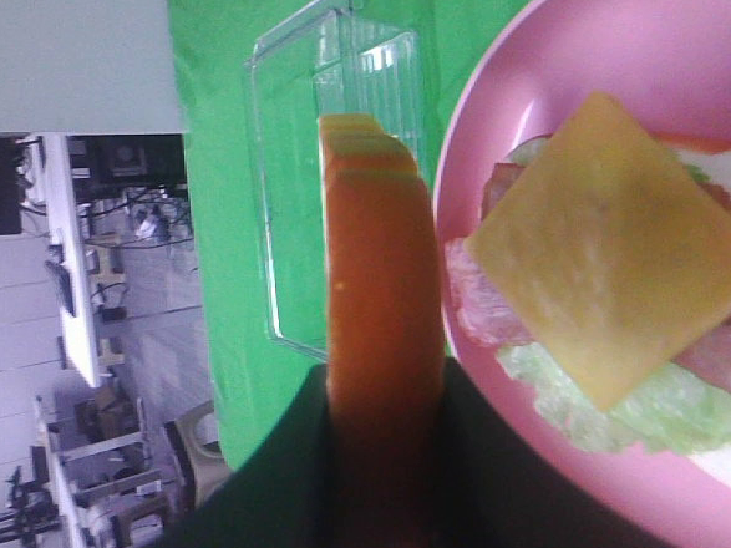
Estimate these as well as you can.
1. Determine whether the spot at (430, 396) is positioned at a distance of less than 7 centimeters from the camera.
No.
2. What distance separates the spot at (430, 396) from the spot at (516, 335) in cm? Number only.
15.9
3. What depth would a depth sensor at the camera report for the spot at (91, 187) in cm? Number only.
242.4
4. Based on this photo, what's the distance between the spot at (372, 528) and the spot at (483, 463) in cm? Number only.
2.0
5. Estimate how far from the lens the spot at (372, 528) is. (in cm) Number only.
9.1
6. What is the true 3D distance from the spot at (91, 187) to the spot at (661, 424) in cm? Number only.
253.4
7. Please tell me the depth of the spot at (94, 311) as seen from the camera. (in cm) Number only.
156.4
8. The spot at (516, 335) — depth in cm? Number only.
24.4
